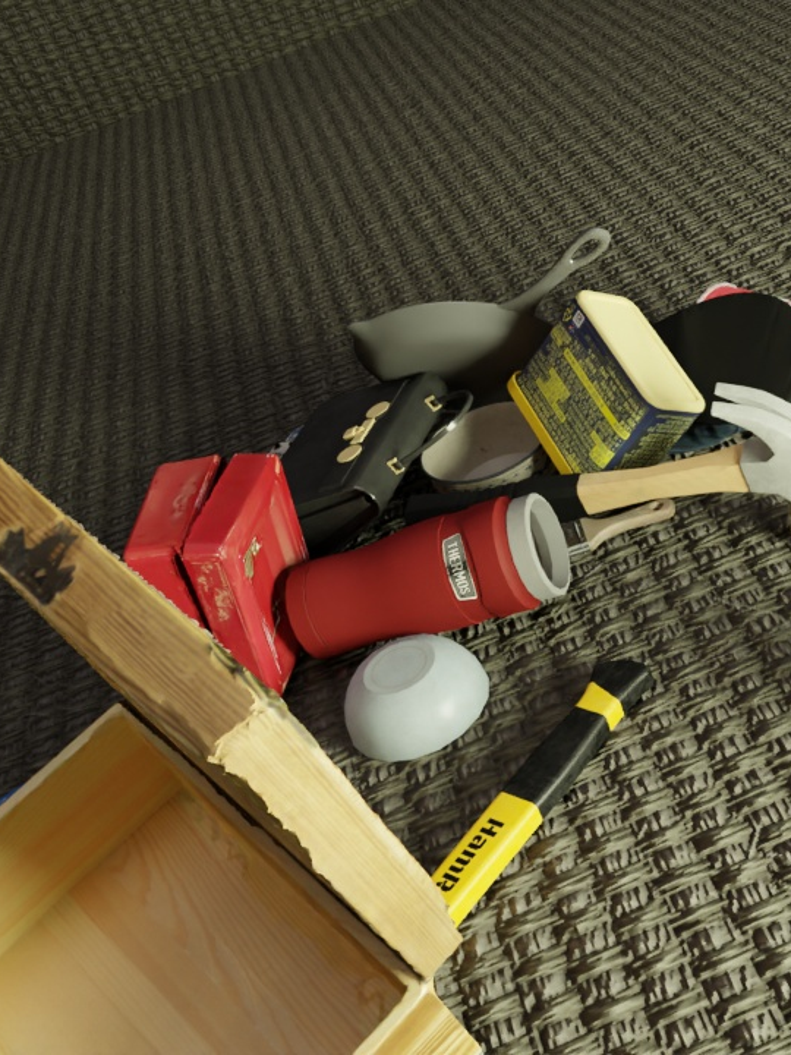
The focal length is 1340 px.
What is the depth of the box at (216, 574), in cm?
100.2
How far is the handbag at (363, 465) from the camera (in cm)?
112.3
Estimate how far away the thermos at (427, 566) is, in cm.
100.3
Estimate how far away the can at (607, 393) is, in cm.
106.0
